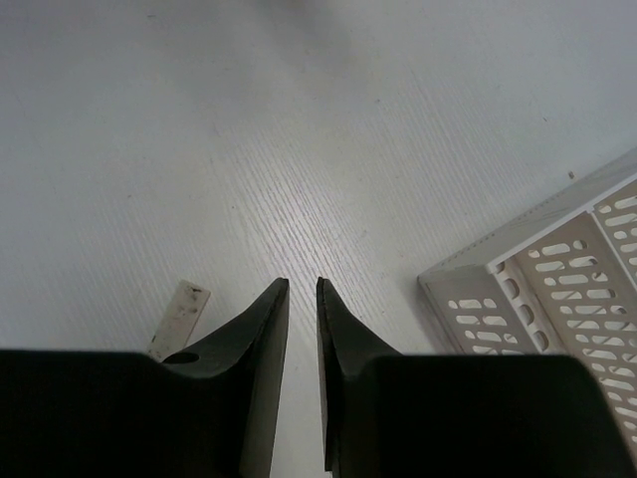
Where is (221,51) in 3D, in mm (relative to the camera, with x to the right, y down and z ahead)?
(-76, -152, 303)

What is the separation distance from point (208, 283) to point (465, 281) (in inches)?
6.76

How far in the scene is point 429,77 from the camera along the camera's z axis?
1.098ft

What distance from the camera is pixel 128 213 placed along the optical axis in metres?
0.271

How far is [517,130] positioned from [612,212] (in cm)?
10.2

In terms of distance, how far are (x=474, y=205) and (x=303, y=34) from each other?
20.0 cm

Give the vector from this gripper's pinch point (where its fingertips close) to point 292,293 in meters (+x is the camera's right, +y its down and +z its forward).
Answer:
(-0.013, 0.018, 0.133)

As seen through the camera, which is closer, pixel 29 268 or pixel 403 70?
pixel 29 268

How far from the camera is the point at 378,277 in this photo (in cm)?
29.7

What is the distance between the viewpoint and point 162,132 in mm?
284

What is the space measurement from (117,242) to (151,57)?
0.143 meters

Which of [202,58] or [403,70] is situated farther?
[403,70]

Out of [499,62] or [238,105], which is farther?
[499,62]

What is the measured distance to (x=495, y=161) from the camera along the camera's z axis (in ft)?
1.092

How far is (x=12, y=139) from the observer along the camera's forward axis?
26.5 cm

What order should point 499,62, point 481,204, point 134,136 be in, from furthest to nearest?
point 499,62, point 481,204, point 134,136

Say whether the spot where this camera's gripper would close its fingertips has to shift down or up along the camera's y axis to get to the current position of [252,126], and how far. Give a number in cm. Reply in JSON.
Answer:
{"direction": "up", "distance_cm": 10.7}

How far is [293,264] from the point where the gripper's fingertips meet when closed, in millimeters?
137

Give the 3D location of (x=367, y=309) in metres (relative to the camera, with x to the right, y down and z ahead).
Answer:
(0.036, 0.048, 0.291)

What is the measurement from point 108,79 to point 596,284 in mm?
373

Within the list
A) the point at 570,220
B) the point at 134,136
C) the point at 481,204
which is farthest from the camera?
the point at 481,204

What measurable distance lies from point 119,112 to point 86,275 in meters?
0.120

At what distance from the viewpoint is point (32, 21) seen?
0.921 feet

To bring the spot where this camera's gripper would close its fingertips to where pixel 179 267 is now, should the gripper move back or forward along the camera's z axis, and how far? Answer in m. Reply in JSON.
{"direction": "forward", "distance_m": 0.121}

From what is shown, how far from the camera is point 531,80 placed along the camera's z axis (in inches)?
13.94

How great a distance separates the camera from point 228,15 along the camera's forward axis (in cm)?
31.0

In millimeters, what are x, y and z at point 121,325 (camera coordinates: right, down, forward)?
(-131, 53, 258)
